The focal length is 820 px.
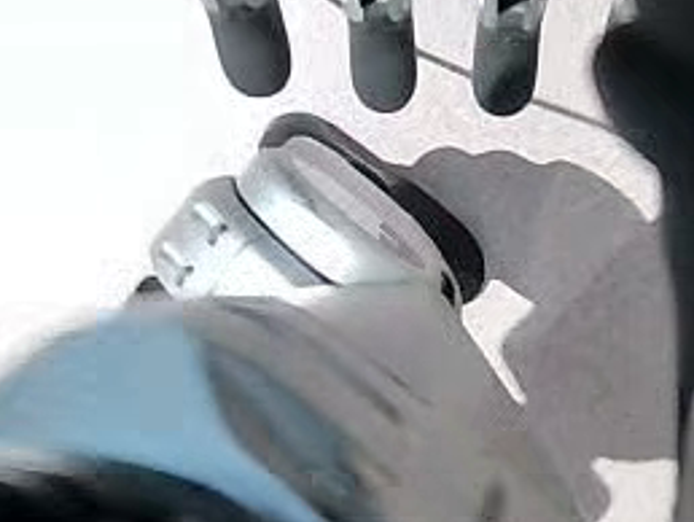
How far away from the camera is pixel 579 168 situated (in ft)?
1.97

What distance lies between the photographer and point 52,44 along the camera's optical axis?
0.61 metres

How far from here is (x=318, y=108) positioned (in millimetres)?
603

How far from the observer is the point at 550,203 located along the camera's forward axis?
60.8 cm

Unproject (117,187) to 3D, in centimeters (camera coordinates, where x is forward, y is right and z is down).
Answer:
(62.3, -16.6, -5.5)

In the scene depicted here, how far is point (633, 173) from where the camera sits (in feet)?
1.96

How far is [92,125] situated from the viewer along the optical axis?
618 mm

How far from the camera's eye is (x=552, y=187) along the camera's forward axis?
1.989ft

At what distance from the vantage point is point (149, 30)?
0.61m

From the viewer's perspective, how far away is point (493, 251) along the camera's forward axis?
62.0cm
